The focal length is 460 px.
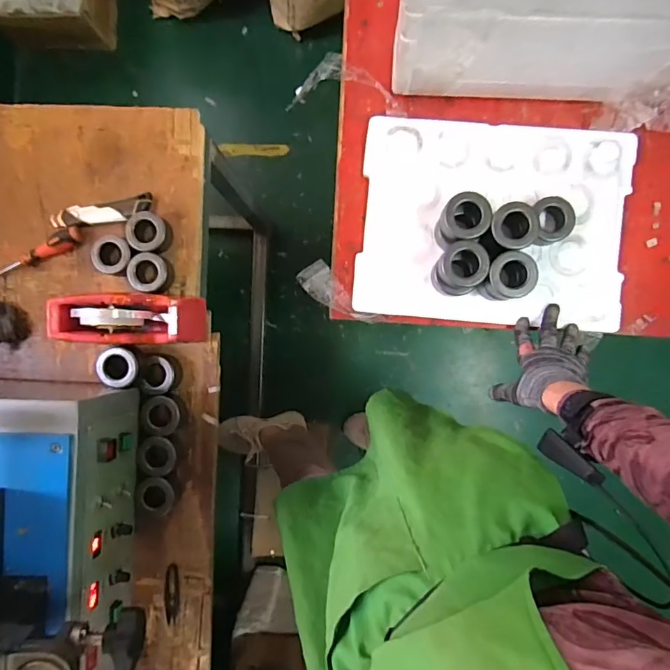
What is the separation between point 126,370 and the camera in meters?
0.672

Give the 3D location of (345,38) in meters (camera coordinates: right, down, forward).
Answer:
(0.015, -0.440, 0.684)

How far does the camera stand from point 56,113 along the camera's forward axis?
0.729 m

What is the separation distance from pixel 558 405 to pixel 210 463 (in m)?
0.515

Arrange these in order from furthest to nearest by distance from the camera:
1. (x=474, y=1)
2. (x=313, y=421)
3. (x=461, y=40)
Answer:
(x=313, y=421), (x=461, y=40), (x=474, y=1)

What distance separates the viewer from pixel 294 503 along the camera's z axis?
0.801 metres

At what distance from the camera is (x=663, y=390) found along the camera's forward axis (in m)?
1.447

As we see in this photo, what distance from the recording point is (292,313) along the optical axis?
1336 mm

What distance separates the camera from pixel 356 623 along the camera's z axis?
43.6 cm

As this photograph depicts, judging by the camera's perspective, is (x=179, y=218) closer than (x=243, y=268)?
Yes

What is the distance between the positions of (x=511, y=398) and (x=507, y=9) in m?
0.443

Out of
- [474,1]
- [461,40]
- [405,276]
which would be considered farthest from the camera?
[405,276]

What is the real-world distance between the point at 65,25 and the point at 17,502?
1.277m

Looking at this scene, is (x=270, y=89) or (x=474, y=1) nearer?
(x=474, y=1)

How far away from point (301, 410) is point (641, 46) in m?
1.066

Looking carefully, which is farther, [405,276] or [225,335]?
[225,335]

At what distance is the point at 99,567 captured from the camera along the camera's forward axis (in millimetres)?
625

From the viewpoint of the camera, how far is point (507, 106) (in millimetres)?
670

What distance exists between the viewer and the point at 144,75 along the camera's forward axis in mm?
1398

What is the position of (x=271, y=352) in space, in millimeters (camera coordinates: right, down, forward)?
(-184, 50, 1341)

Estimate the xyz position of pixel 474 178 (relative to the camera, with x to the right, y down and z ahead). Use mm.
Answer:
(201, -225, 660)

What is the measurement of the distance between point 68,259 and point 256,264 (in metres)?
0.621

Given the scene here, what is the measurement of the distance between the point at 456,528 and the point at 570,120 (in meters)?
0.593
